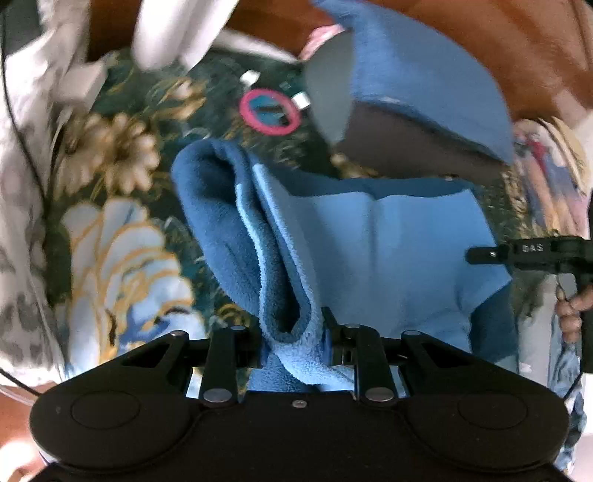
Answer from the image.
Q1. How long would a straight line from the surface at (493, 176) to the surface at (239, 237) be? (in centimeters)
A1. Between the surface at (493, 176) and the surface at (239, 237), the distance is 54.1 cm.

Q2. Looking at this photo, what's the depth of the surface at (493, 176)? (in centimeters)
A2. In camera coordinates, the surface at (493, 176) has a depth of 44.8 cm.

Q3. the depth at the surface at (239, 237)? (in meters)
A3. The surface at (239, 237) appears at a camera distance of 0.138 m.

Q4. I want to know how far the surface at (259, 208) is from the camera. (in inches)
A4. From where the picture was taken, the surface at (259, 208) is about 5.3 in away.

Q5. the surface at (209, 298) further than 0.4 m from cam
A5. no

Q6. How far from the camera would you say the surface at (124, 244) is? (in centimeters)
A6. The z-distance from the camera to the surface at (124, 244) is 18.6 cm.

